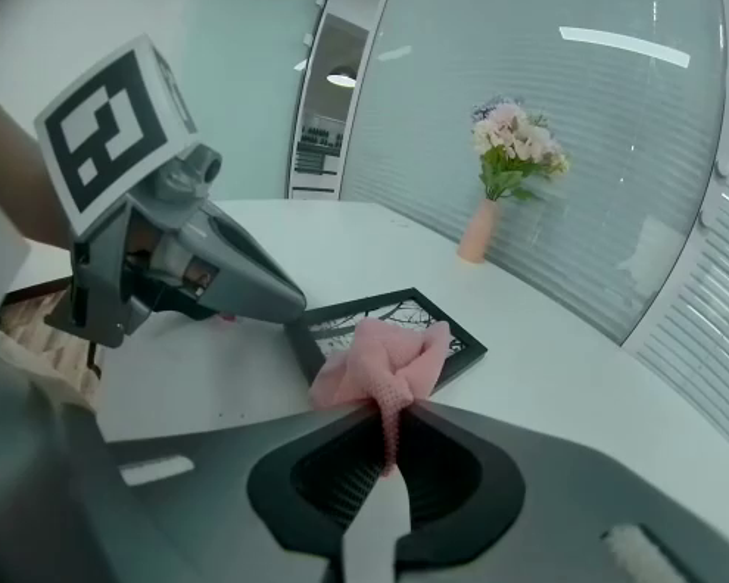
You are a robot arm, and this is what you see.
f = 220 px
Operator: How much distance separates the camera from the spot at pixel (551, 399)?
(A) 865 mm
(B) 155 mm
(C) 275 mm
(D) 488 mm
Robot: B
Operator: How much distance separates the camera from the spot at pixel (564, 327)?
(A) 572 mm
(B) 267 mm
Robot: B
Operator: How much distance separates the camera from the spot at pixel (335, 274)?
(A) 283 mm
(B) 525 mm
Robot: A
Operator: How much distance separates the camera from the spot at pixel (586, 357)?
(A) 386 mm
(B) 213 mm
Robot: B
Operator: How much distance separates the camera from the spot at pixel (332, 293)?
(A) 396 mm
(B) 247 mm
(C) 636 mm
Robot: B
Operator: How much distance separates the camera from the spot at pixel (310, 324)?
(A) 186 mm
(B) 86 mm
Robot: A
